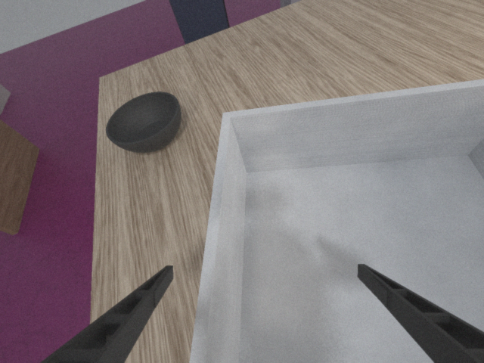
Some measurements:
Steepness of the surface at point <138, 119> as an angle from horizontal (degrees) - 54 deg
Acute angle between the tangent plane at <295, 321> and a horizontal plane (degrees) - 0 deg
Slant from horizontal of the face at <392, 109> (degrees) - 90 deg
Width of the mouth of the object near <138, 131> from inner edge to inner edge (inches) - 4.6 in
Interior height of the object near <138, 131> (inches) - 1.7 in
